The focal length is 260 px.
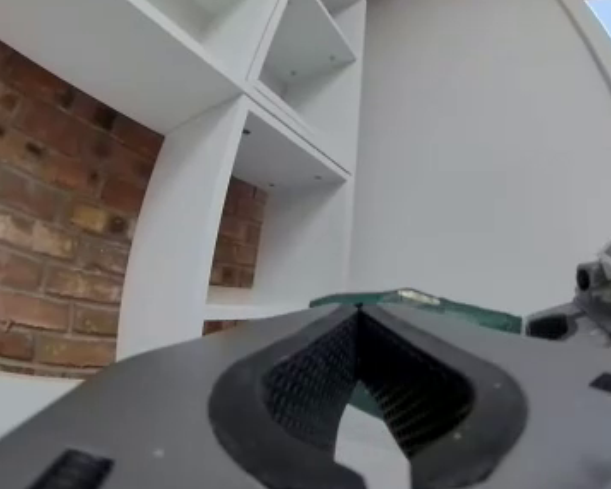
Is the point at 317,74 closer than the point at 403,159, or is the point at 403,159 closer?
the point at 317,74

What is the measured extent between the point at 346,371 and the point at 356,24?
0.863 meters

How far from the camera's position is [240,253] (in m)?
0.704

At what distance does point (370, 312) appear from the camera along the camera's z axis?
0.353 ft

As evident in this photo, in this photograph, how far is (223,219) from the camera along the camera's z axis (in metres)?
0.655

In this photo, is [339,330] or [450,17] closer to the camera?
[339,330]

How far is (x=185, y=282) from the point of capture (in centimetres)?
28.6

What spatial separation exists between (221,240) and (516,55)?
3.843ft

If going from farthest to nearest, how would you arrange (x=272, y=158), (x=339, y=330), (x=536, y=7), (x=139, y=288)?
(x=536, y=7)
(x=272, y=158)
(x=139, y=288)
(x=339, y=330)

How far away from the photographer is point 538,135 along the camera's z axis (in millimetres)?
541

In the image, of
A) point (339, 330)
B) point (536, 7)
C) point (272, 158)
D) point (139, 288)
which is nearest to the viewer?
point (339, 330)

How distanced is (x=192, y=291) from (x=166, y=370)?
8.64 inches

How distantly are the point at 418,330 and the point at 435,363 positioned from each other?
1.7cm

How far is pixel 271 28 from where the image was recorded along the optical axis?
1.007 feet

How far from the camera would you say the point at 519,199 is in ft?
1.909

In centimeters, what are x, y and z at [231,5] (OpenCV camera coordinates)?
(-18.4, -48.0, 39.5)

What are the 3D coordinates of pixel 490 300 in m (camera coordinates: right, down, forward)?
(0.495, 0.183, 0.622)

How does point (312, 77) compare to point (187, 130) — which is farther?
point (312, 77)

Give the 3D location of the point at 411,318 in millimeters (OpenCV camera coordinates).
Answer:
(40, 30, 97)

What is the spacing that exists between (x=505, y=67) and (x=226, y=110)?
38.50 inches

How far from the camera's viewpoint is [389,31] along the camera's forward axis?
93.9 cm

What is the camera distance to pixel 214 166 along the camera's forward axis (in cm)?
29.2

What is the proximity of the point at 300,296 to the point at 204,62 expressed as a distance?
43.3 centimetres
